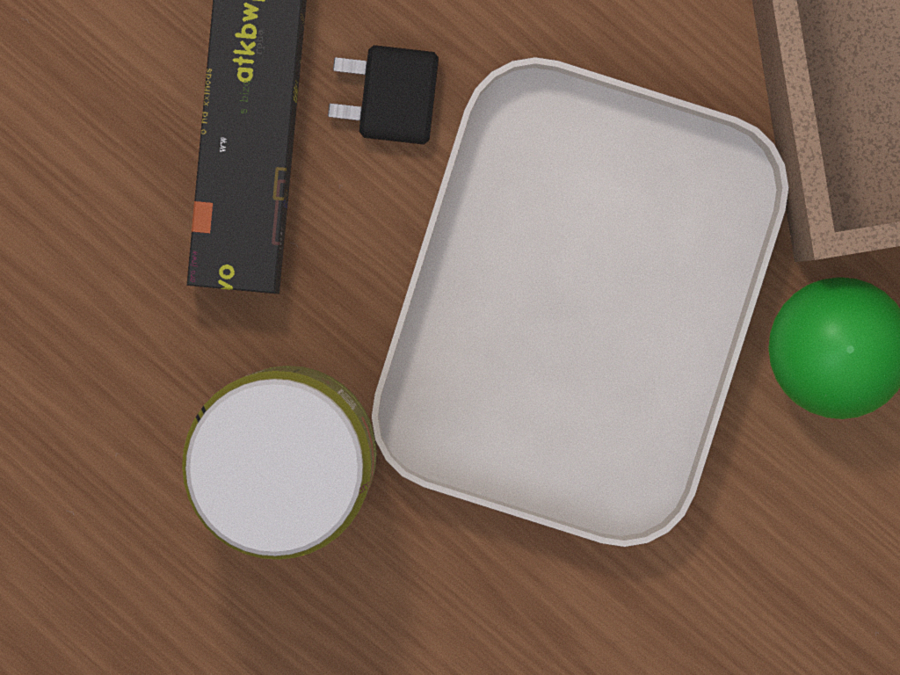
> Measure the straight-line distance from the plug located at (392, 94) to the ball located at (838, 348). Answer in cm.
About 24 centimetres.
> Guess how far the jar located at (279, 461) is from the lens. Answer in cm.
About 124 centimetres.
> how far away is the jar located at (279, 461) from the tray located at (579, 301)
Answer in cm.
About 19 centimetres.
> Distance of the plug located at (392, 94) from the lens in cm?
About 134 centimetres.
> Is it more than 200 centimetres from the camera to the tray located at (579, 301)?
No.
